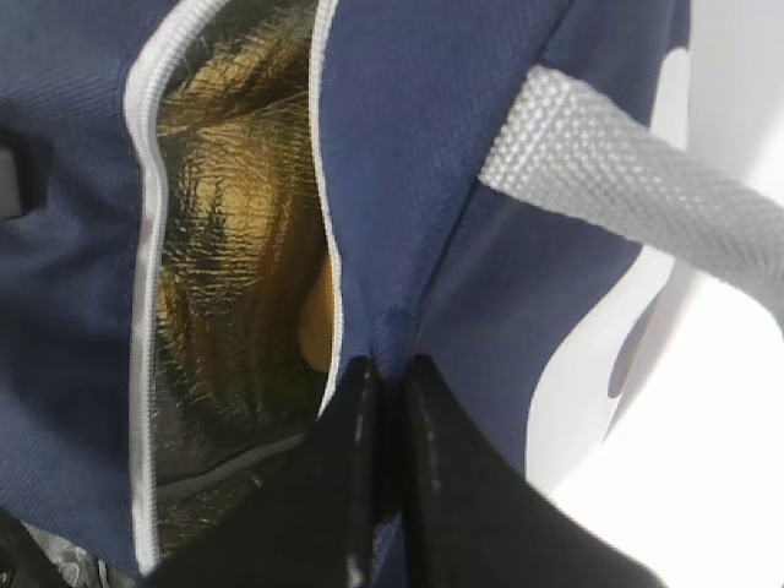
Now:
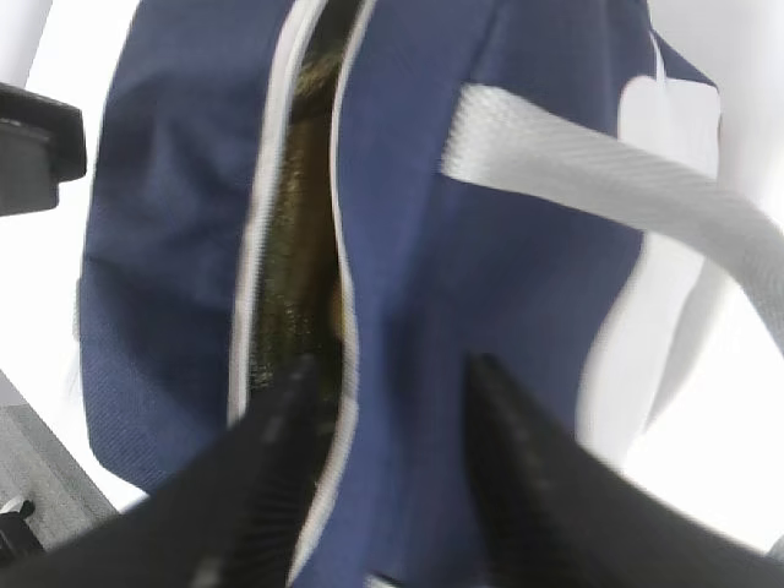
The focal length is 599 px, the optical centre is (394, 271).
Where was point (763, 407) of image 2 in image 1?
[743, 379]
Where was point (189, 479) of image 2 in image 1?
on the gripper
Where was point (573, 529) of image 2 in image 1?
on the gripper
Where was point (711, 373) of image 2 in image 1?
[691, 346]
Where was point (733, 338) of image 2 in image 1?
[713, 312]
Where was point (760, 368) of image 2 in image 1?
[739, 340]
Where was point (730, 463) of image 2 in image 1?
[711, 435]
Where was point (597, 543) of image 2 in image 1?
on the gripper
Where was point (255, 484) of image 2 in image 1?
on the gripper
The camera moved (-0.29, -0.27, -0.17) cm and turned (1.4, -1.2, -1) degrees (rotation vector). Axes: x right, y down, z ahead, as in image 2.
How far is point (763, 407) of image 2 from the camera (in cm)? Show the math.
In image 1: (743, 379)
Lens distortion: small
Without the rotation = (743, 379) rotated by (-1.4, 1.2, 1) degrees = (760, 402)
Disparity in y = 402 - 407 = -5 px, too small to triangulate
Depth by eye ≈ 27.7 cm
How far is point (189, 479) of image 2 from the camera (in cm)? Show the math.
In image 1: it moves with the camera, so can't triangulate
Depth by eye ≈ 7.7 cm
